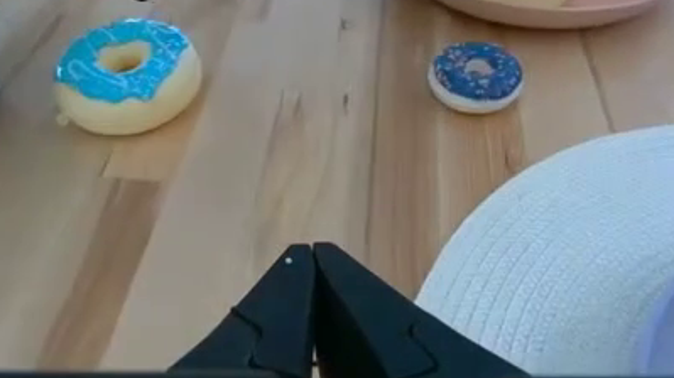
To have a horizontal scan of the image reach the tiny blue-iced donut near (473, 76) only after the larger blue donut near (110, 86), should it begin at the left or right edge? left
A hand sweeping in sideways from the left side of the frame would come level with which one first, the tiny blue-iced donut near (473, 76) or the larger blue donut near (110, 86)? the larger blue donut
